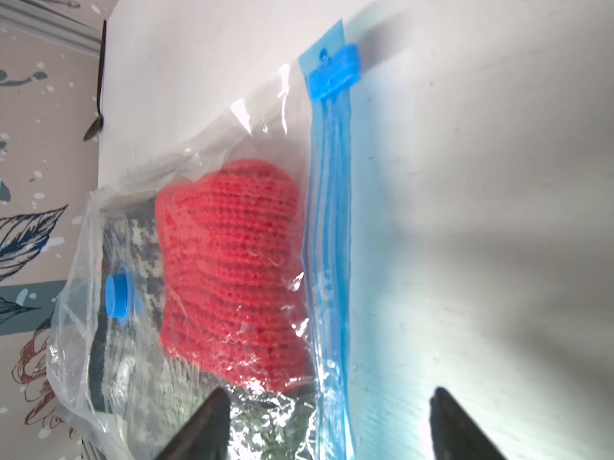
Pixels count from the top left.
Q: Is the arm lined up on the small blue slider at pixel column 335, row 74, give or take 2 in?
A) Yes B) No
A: B)
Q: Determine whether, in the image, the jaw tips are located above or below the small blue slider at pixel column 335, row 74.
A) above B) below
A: B)
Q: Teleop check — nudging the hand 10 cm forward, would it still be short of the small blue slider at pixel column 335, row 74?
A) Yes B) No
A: B)
